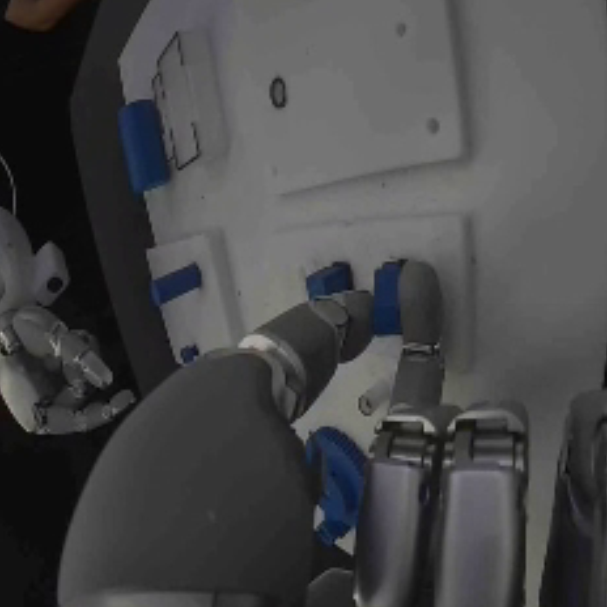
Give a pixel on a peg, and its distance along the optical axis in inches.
column 391, row 296, 4.7 inches

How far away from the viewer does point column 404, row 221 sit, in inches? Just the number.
5.0

